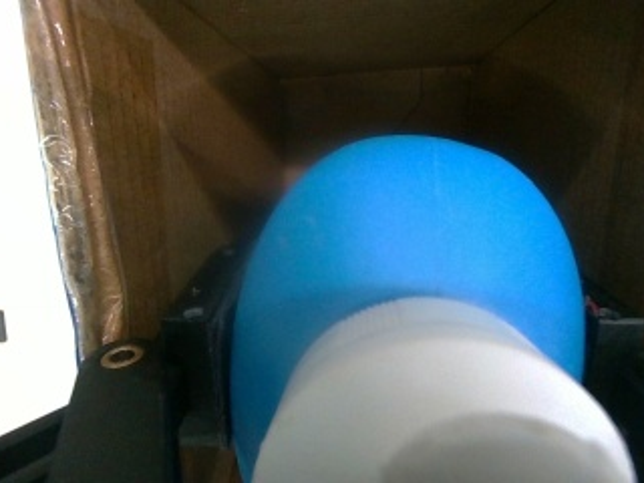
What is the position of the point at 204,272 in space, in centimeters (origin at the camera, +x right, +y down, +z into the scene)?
(-2.3, 0.6, 8.5)

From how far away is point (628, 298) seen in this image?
7.3 cm

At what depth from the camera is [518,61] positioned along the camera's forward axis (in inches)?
5.19

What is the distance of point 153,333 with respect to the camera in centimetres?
7.9

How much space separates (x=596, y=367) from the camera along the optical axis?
0.067m

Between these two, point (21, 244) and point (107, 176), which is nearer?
point (107, 176)

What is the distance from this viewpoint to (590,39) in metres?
0.086

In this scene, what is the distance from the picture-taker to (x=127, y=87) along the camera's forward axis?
0.071 metres

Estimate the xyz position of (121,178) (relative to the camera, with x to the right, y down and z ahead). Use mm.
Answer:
(-32, -10, 69)

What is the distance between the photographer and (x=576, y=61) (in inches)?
3.62

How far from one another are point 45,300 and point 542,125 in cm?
27.1

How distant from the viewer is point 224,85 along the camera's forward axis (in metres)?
0.120

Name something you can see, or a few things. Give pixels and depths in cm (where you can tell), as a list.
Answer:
- brown box walls [121, 182]: 6.9 cm
- white cap [443, 401]
- blue bottle [413, 242]: 6.0 cm

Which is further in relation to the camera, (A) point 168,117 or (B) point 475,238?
(A) point 168,117

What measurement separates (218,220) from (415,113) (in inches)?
5.01

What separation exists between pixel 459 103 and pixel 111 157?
172 millimetres

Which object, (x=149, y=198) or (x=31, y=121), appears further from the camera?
(x=31, y=121)

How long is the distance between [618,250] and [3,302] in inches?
12.02
